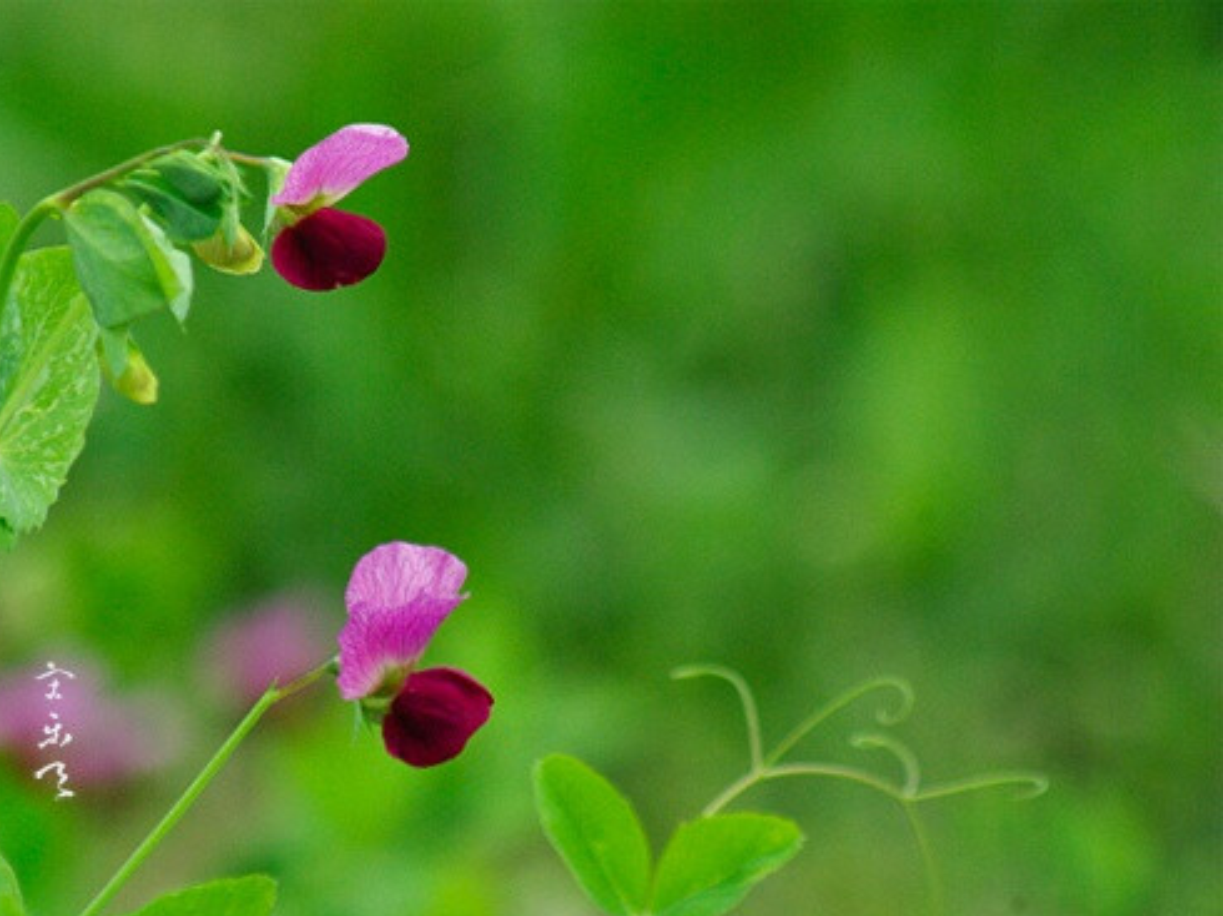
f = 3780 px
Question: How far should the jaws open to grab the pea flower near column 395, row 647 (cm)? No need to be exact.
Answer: about 2 centimeters

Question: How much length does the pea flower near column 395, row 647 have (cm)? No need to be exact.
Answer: about 3 centimeters

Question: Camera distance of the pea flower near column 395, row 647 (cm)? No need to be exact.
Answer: about 55 centimeters

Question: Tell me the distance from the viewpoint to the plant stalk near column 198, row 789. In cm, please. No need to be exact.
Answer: about 52 centimeters

